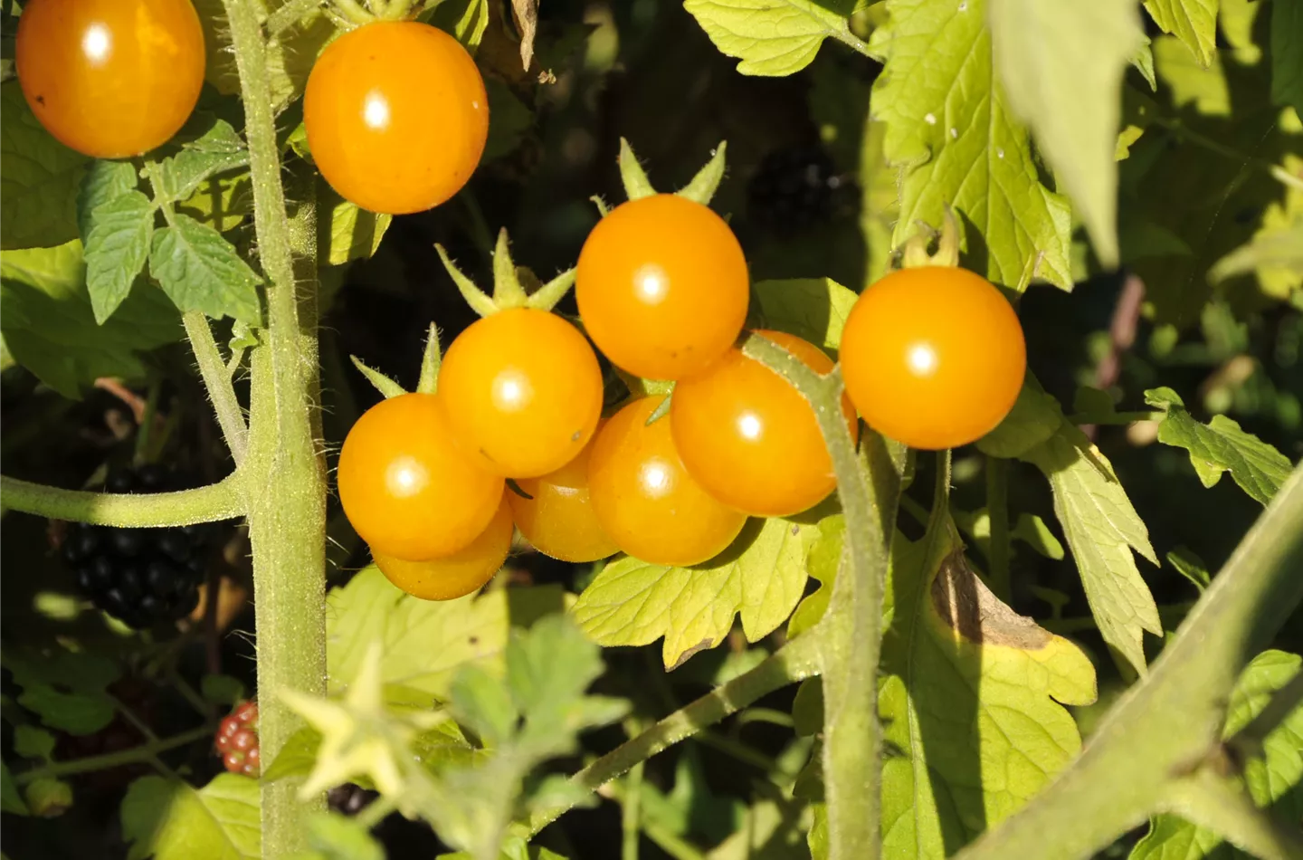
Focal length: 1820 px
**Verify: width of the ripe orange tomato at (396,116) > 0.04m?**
No.

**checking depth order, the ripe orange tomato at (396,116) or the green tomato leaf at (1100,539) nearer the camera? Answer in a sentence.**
Looking at the ripe orange tomato at (396,116) and the green tomato leaf at (1100,539), what sits nearer the lens is the ripe orange tomato.

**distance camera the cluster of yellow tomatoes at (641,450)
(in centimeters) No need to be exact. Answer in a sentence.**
The estimated depth of the cluster of yellow tomatoes at (641,450) from the camera is 23cm.

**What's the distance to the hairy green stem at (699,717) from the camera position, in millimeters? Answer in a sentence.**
The hairy green stem at (699,717) appears at a camera distance of 225mm.

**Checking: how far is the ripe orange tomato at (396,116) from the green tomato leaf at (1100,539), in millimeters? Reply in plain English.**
Straight-line distance, the ripe orange tomato at (396,116) to the green tomato leaf at (1100,539): 111mm.

